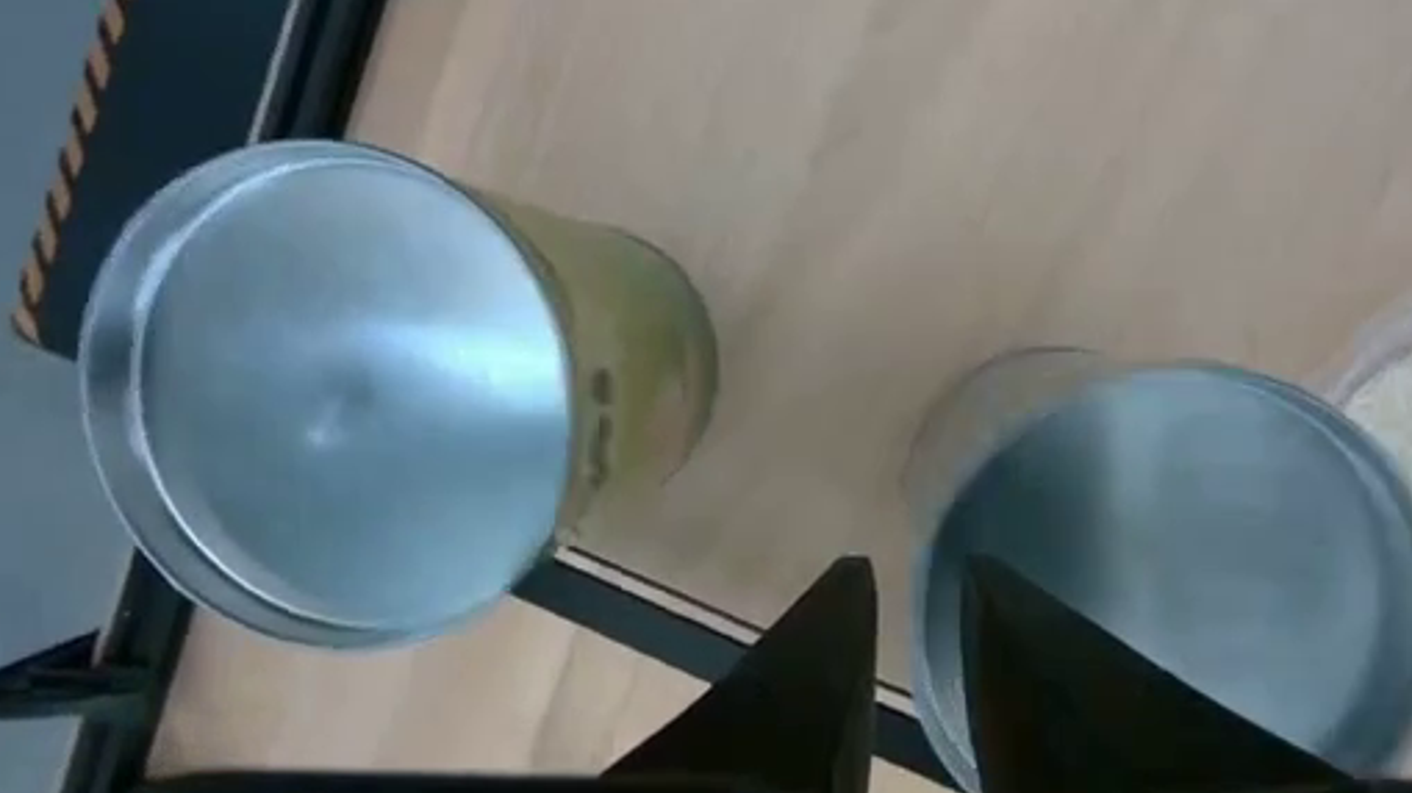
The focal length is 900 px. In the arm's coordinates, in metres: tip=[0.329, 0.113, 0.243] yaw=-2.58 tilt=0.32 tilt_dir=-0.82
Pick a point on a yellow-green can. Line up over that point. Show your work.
Yellow-green can: pixel (350, 384)
Going straight down, the gripper lands at: (900, 497)
Offset right in the picture ≈ -0.079 m
Offset up in the picture ≈ 0.025 m
Picture right, in the arm's axes = (cos(yaw), sin(yaw)) = (cos(-2.58), sin(-2.58)) = (-0.846, -0.533)
Picture up, in the arm's axes = (-sin(yaw), cos(yaw)) = (0.533, -0.846)
Move = offset right × picture right + offset up × picture up = -0.079 × (-0.846, -0.533) + 0.025 × (0.533, -0.846) = (0.080, 0.021) m
New position = tip + move = (0.329, 0.113) + (0.080, 0.021) = (0.409, 0.134) m
Distance to move = √(0.080² + 0.021²) = 0.083 m
Lined up before moving (within 0.02 m)? 0.083 ≥ 0.02, so no
